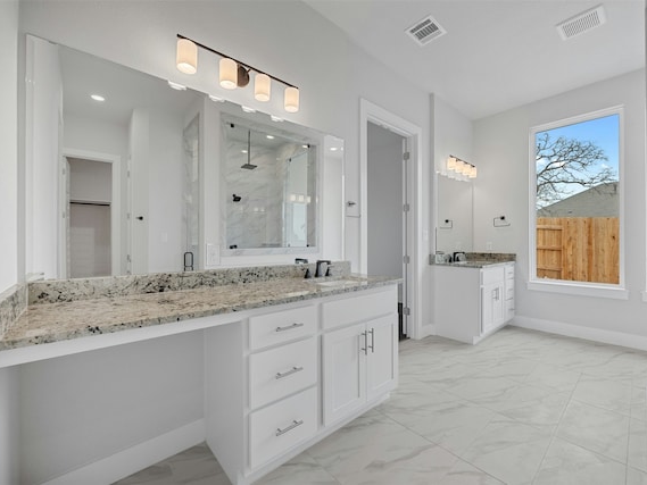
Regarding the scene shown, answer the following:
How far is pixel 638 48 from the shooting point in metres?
2.85

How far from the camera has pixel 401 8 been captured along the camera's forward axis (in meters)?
2.40

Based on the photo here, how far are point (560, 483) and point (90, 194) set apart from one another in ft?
8.36

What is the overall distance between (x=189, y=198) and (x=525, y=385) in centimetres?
280

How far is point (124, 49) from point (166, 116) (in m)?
0.34

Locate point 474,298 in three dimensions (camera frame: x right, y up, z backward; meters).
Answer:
(1.66, -0.61, -3.37)

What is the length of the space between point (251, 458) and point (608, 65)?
4.64 metres

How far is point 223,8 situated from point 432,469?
2816 millimetres

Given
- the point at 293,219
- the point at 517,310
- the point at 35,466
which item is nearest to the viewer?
the point at 35,466

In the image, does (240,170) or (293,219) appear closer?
(240,170)

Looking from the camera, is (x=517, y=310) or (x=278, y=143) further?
(x=517, y=310)

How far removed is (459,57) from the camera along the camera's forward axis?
3.02 metres

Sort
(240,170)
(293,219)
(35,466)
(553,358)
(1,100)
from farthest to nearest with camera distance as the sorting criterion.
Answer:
(553,358) → (293,219) → (240,170) → (35,466) → (1,100)

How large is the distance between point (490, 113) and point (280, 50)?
3.44m

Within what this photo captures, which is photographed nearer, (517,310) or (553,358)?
(553,358)

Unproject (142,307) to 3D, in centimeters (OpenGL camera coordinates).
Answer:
(-75, -27, -127)

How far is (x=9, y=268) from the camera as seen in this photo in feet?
3.70

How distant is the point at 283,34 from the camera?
2203mm

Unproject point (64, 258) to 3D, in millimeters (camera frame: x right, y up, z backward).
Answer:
(-1168, -71, -1372)

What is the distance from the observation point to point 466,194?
4402 millimetres

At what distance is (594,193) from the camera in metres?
3.62

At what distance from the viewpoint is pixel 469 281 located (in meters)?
3.42

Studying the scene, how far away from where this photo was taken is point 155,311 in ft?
3.89
